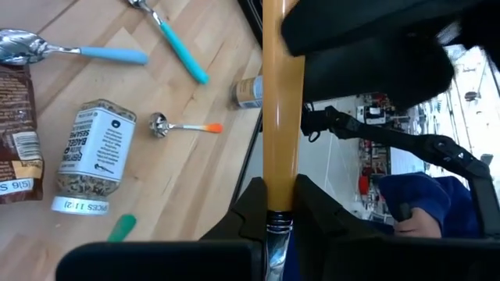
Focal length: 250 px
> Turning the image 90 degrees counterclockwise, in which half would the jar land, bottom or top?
bottom
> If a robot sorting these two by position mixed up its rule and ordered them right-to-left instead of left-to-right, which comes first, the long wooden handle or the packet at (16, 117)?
the long wooden handle
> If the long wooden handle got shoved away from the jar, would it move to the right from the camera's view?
yes
